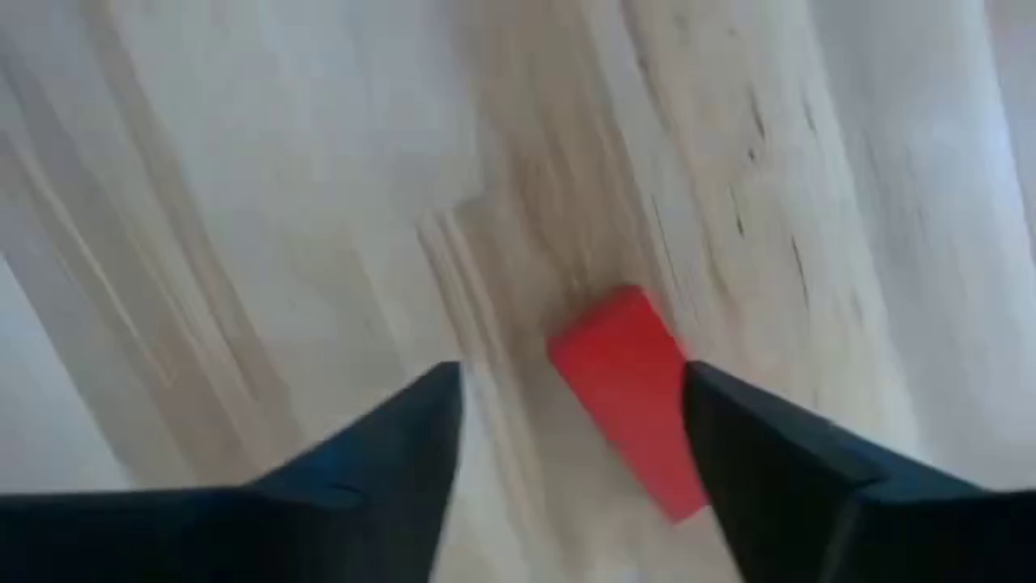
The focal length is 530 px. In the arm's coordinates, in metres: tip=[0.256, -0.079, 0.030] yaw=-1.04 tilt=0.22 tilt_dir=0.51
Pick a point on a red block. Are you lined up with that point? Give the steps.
Red block: at (628, 399)
Spot straight below the gripper: (568, 343)
Error right in the picture ≈ 0.017 m
Error up in the picture ≈ -0.015 m
Picture right, in the arm's axes = (cos(yaw), sin(yaw)) = (cos(-1.04), sin(-1.04)) = (0.506, -0.862)
Picture up, in the arm's axes = (-sin(yaw), cos(yaw)) = (0.862, 0.506)
Move = error right × picture right + error up × picture up = 0.017 × (0.506, -0.862) + (-0.015) × (0.862, 0.506) = (-0.004, -0.022) m
New position = tip + move = (0.256, -0.079) + (-0.004, -0.022) = (0.252, -0.101) m
Distance to move = √((-0.004)² + (-0.022)²) = 0.022 m
Lined up (within 0.02 m)? 0.022 ≥ 0.02, so no
